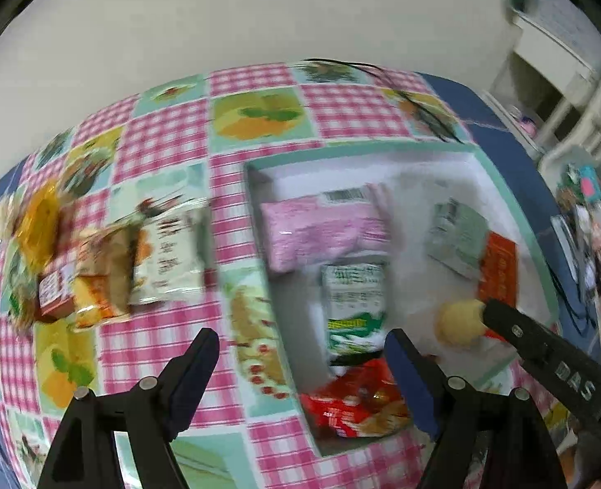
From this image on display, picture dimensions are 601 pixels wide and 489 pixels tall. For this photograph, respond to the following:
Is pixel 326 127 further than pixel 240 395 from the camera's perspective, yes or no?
Yes

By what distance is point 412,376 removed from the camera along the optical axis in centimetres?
7.7

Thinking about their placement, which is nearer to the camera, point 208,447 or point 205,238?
point 208,447

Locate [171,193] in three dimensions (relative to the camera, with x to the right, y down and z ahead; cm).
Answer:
(-12.6, -5.2, 22.3)

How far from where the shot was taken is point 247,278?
0.625 feet

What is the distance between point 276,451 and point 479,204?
31.7cm

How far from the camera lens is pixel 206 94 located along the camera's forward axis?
290 millimetres

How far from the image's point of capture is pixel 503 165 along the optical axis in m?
0.288

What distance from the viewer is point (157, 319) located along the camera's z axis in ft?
0.561

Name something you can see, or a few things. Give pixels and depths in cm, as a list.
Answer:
- red snack bag (354, 402): 10.7 cm

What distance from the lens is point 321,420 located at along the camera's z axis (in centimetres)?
11.9

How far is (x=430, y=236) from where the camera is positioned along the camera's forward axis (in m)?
0.198

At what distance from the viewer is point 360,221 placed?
174mm

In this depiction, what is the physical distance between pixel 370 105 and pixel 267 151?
165 millimetres

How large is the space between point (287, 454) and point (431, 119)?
0.416 m

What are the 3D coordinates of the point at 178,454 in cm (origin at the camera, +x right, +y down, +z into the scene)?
(-9.3, 15.4, 12.4)

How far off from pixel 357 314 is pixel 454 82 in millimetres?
577

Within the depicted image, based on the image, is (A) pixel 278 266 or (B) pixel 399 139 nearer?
(A) pixel 278 266
